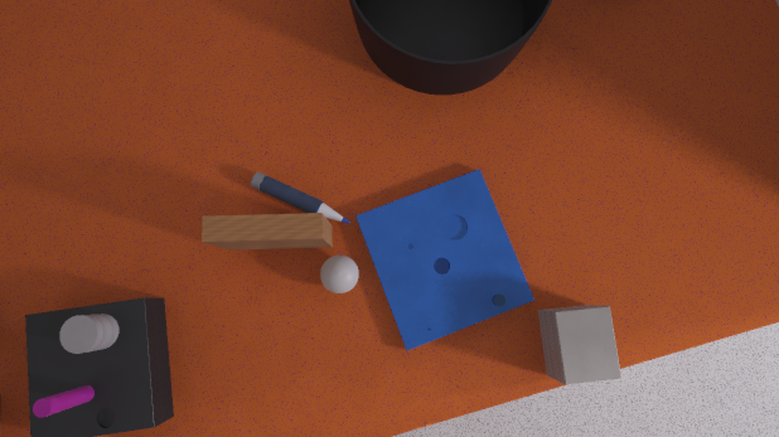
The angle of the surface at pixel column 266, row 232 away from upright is 90°.
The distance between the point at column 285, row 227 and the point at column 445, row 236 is 175 millimeters.
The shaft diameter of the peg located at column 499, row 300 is 12 millimeters.
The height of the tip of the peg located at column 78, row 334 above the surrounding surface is 40 millimeters.
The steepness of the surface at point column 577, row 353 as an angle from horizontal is 0°.
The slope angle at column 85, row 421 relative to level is 0°.
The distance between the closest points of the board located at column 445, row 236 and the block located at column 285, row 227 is 28 millimeters.
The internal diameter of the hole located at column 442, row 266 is 17 millimeters.
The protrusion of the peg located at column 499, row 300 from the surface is 8 millimeters.
